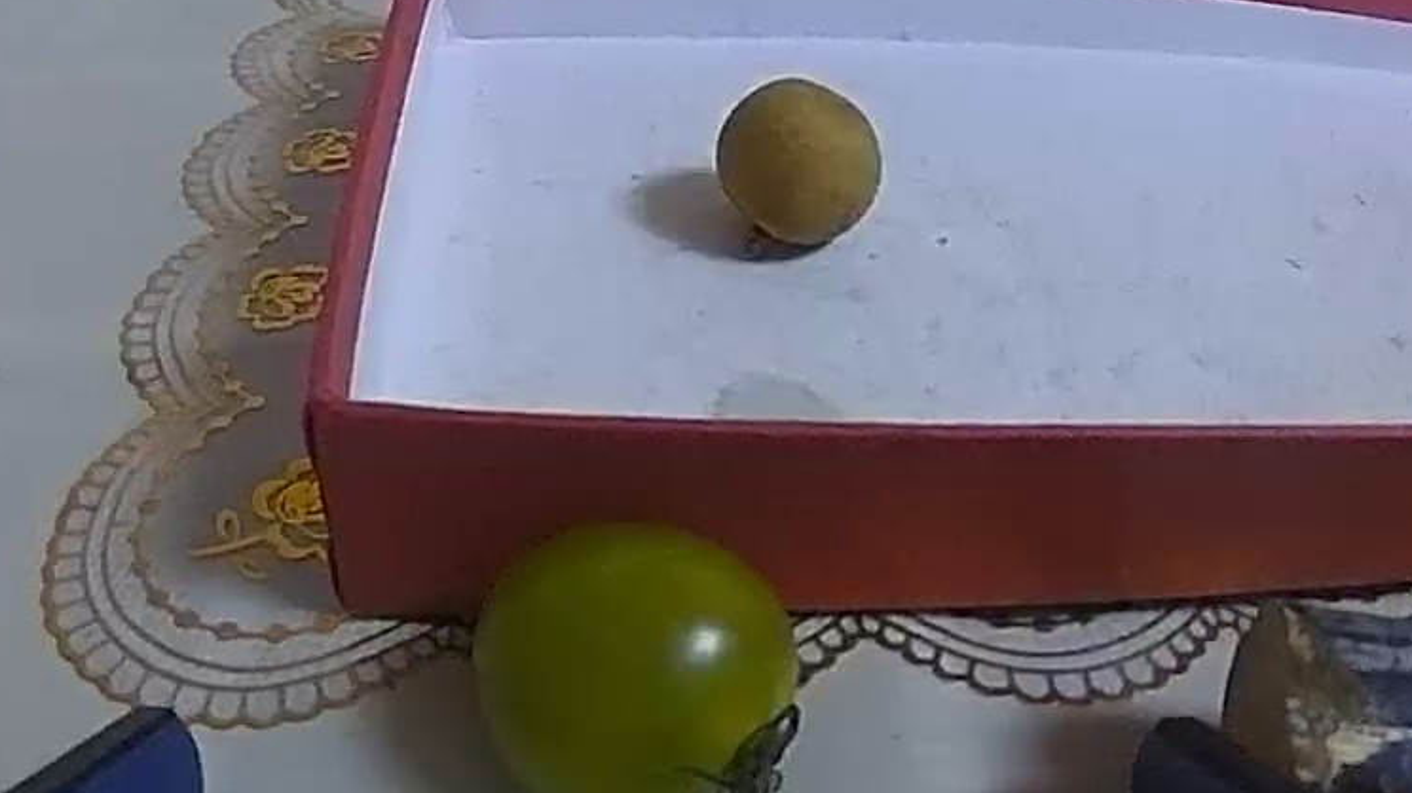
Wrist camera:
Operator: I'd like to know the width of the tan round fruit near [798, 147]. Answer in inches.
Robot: 1.1
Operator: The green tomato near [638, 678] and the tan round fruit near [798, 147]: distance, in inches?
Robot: 4.6
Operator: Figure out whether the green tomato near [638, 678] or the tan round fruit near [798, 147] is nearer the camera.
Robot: green tomato
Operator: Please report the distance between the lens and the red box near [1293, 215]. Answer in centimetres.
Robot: 26.7
